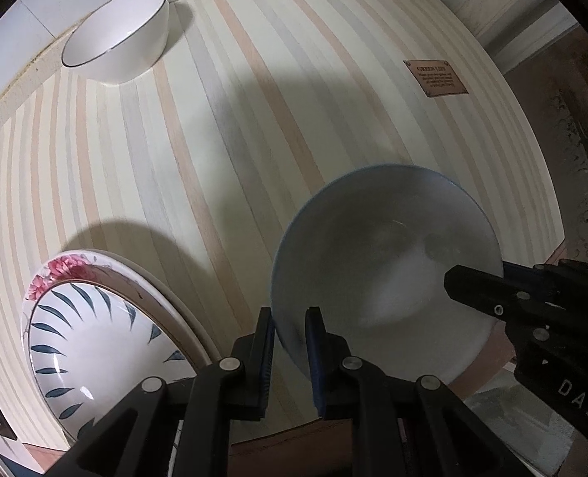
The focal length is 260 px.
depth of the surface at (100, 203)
Estimated at 17.7 centimetres.
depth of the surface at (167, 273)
Estimated at 17.9 centimetres.
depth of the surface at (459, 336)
Estimated at 13.0 centimetres.
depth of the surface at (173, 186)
Estimated at 18.6 centimetres.
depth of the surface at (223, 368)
Estimated at 7.0 centimetres.
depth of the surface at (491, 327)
Estimated at 11.9 centimetres.
